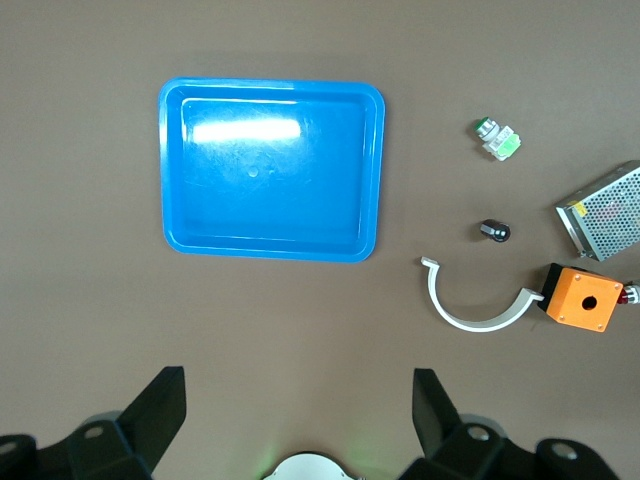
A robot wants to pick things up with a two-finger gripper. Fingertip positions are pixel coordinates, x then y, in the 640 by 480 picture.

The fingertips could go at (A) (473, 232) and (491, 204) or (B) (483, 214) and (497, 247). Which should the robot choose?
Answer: B

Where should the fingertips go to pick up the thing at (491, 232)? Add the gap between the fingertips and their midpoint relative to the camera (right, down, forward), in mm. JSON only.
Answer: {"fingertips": [[484, 243], [500, 215]], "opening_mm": 48, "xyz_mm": [258, -23, 588]}

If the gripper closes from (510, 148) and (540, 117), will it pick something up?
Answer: No

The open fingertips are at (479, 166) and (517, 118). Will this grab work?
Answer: Yes

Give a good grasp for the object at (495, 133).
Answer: [[478, 153], [507, 122]]

